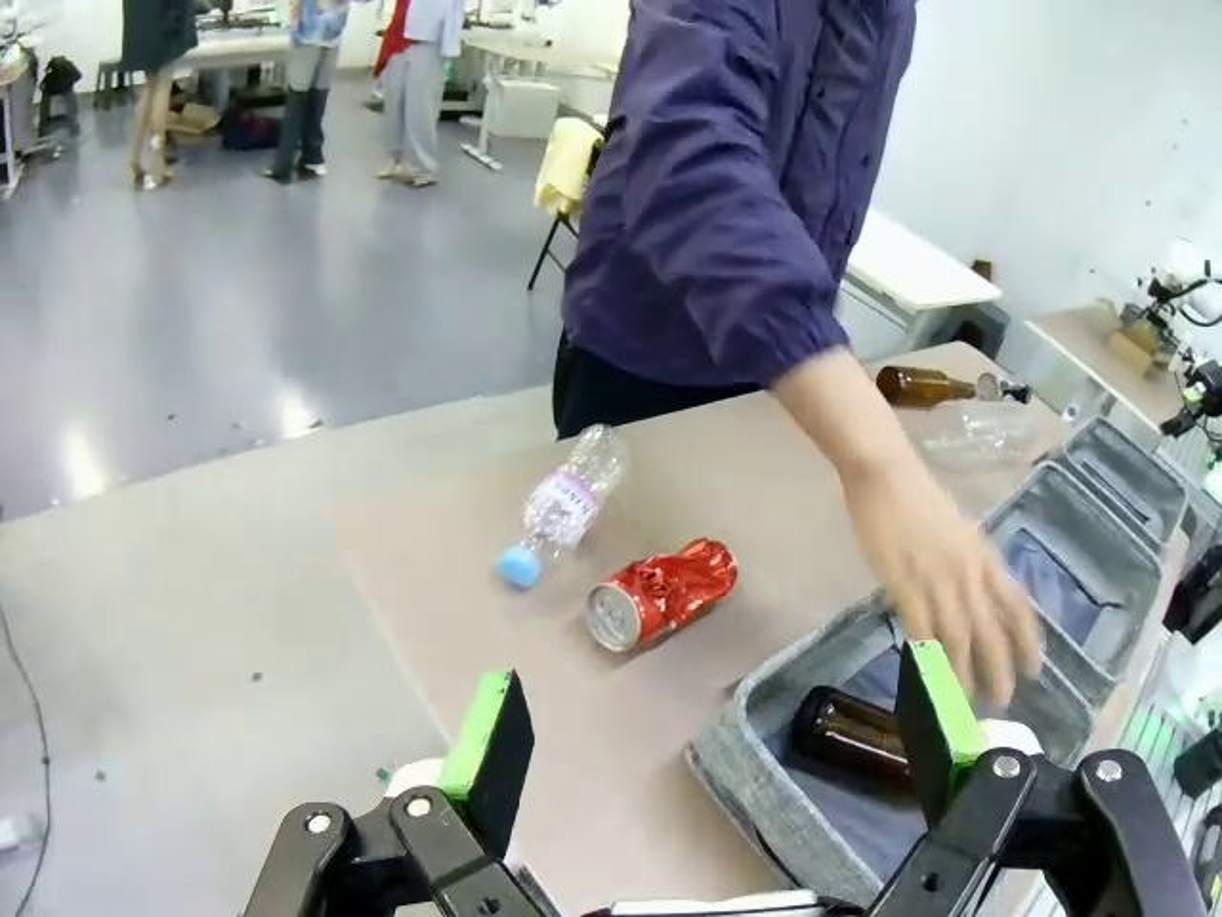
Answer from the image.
How long does the red can measure from end to end, in meters? Answer in JSON. Answer: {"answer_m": 0.133}
How much jaw opening does the red can require, in meters? Answer in JSON. Answer: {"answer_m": 0.060}
